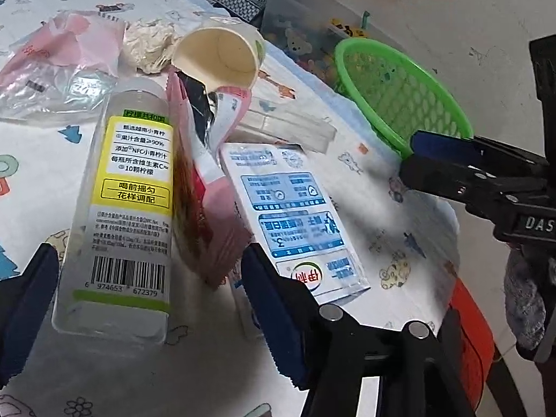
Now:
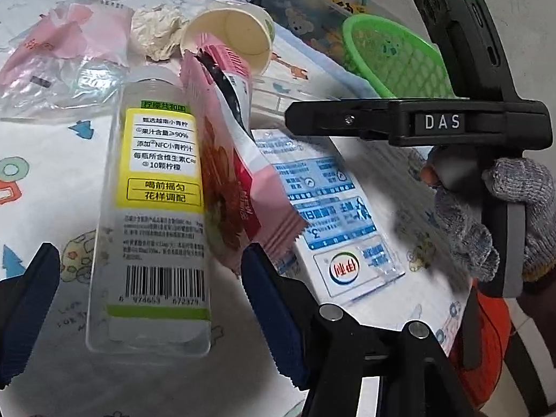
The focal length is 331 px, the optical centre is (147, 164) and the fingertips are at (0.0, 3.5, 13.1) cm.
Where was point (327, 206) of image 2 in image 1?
[295, 218]
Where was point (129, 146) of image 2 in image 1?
[108, 150]
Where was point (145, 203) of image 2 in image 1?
[117, 202]
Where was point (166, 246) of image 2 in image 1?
[132, 242]
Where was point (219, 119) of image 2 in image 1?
[186, 133]
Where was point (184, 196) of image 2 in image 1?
[153, 198]
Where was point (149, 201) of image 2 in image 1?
[121, 200]
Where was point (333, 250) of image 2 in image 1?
[296, 259]
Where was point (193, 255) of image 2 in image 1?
[156, 251]
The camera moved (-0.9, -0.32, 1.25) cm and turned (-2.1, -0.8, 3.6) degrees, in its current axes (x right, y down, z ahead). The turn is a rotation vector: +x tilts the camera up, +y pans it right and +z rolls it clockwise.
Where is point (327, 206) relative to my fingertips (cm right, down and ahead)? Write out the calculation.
Match in image 1: (295, 218)
Lens distortion: too large to triangulate
Estimated depth ≈ 14.9 cm
Right of the camera ≈ 9.2 cm
Down from the camera ≈ 2.1 cm
From the fingertips = (right, down, depth) − fingertips = (9.2, 2.1, 14.9) − (0.0, 3.5, 13.1) = (9.2, -1.4, 1.8) cm
Between the fingers? no
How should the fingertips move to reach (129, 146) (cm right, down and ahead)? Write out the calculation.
Match in image 1: (108, 150)
Lens distortion: small
With the camera's turn undone = (108, 150) rotated by (2.1, 0.8, -3.6) degrees = (111, 140)
Parallax in x = 111 − 129 = -18 px
Pixels from centre = 111 − 147 = -36 px
Depth = (focal length × move right − pixels from centre × move ahead) / parallax = (331 × (-0.9) − (-36) × 1.25) / (-18) = (-297.9 − (-45)) / (-18) = -252.9 / (-18) = 14.1 cm
Right of the camera = (x − centre x) × depth / focal length = (129 − 147) × 14.1 / 331 = -0.8 cm
Down from the camera = (y − centre y) × depth / focal length = (146 − 164) × 14.1 / 331 = -0.8 cm
From the fingertips = (right, down, depth) − fingertips = (-0.8, -0.8, 14.1) − (0.0, 3.5, 13.1) = (-0.8, -4.3, 1.0) cm
Between the fingers? no
